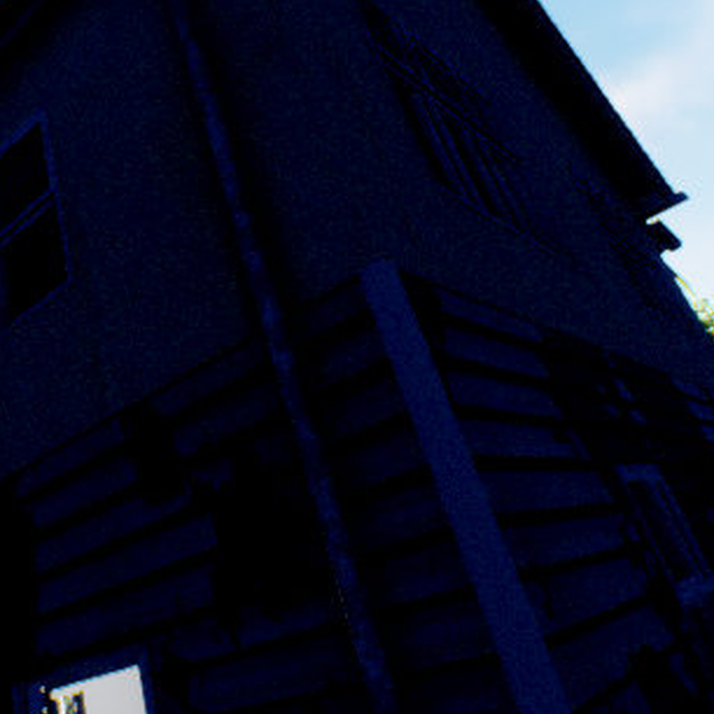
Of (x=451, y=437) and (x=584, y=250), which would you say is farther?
(x=584, y=250)

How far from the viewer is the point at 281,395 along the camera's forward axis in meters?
3.71

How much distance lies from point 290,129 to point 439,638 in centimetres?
245

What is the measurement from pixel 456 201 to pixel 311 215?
154 centimetres

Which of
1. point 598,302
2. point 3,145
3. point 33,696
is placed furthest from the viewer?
point 598,302

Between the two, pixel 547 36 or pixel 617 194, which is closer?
pixel 547 36

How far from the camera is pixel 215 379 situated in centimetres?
395

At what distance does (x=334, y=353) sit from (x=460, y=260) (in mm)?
1267

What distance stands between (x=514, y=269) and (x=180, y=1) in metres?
2.84

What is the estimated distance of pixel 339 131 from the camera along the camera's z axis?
12.6ft

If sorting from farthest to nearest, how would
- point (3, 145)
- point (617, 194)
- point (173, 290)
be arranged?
point (617, 194) → point (3, 145) → point (173, 290)

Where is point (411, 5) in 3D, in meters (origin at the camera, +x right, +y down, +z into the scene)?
(0.53, -3.33, 6.88)

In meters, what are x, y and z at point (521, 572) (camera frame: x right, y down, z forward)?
(0.61, 0.81, 3.25)

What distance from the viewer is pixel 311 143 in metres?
3.77

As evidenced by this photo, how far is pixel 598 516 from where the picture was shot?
4328mm

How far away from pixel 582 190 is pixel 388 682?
7.83m

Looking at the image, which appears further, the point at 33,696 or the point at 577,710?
the point at 33,696

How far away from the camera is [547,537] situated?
363 cm

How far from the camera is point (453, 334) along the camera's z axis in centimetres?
383

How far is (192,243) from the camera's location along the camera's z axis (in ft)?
13.6

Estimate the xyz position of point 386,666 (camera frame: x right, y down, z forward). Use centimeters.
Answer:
(9, 118, 320)

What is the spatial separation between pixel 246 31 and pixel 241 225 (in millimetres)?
1250

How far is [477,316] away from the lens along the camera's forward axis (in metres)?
4.25
